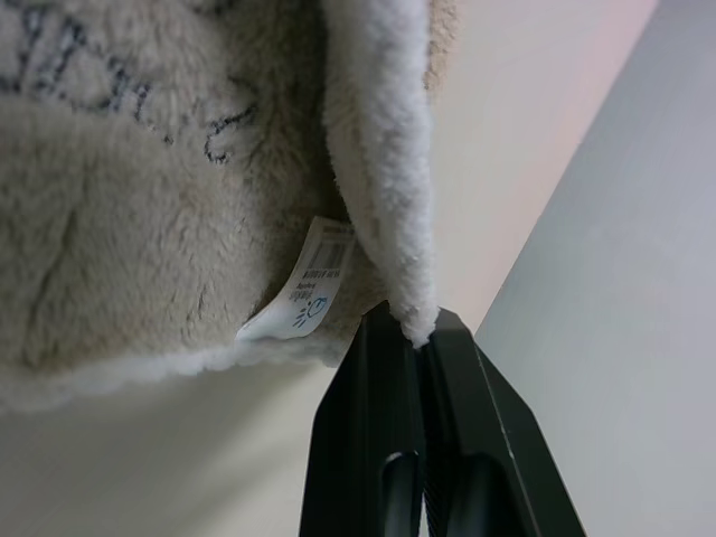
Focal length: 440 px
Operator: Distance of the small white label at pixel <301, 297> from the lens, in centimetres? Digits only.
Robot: 9.2
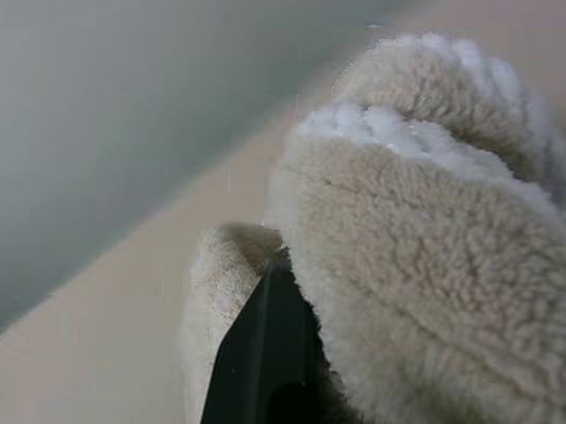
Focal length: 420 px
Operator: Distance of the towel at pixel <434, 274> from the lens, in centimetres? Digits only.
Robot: 5.6
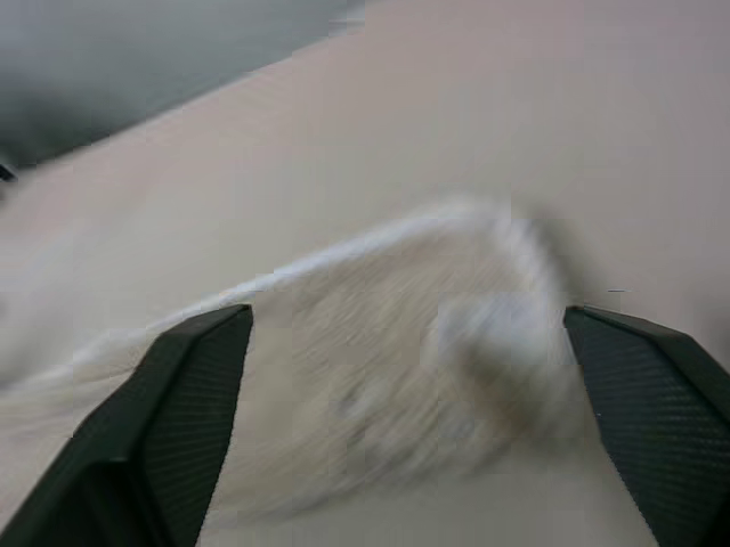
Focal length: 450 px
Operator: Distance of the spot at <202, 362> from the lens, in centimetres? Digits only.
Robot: 7.4
